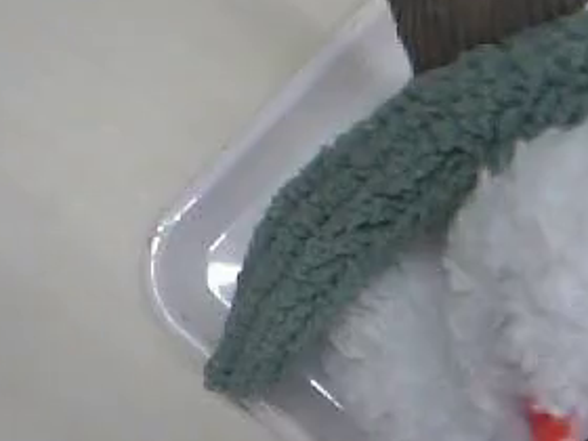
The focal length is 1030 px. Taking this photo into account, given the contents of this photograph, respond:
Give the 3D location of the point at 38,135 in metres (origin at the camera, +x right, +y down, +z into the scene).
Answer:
(-0.088, -0.029, 0.375)

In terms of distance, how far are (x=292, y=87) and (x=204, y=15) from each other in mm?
42

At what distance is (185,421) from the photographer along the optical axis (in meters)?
0.351

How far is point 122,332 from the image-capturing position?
0.359 meters

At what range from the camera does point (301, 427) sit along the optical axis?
0.349 m

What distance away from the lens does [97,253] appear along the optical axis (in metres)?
0.365

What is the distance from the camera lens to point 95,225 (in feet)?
1.205

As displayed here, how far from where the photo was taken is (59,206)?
0.369 m

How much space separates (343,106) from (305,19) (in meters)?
0.035

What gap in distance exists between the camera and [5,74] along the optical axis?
1.249ft

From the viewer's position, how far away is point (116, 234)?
0.366 metres

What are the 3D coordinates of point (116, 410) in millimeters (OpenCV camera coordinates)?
(-59, 64, 353)

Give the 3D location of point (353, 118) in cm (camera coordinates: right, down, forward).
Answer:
(2.1, -3.6, 37.2)

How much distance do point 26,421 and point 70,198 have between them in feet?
0.252

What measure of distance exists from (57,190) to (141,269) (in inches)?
1.61

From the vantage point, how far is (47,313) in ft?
1.185
